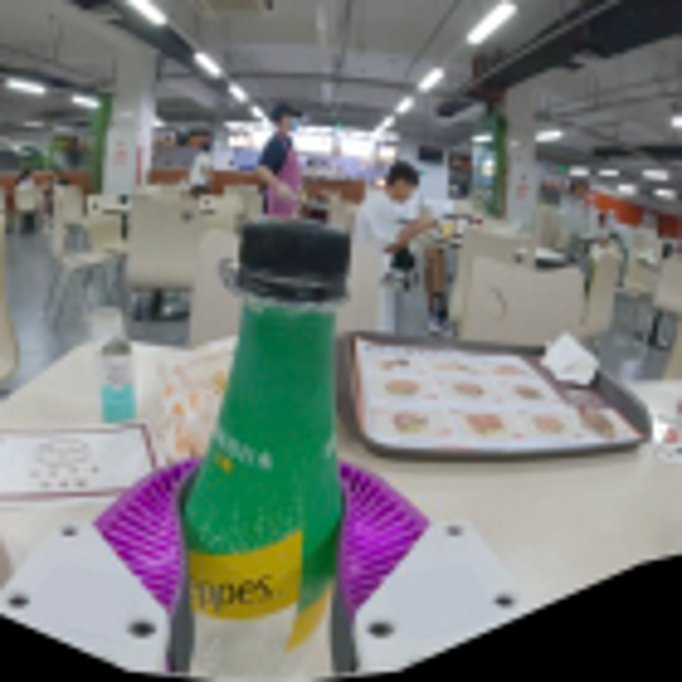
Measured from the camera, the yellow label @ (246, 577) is 96 mm away.
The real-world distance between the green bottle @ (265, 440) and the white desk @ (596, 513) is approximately 352 mm.
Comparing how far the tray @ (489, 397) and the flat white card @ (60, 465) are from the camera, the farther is the tray.
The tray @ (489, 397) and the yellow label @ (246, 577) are 446 mm apart.
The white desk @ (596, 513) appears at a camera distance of 300 mm.
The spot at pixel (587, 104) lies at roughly 5291 mm from the camera.
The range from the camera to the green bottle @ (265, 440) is 94 mm.
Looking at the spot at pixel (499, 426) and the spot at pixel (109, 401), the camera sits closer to the spot at pixel (109, 401).
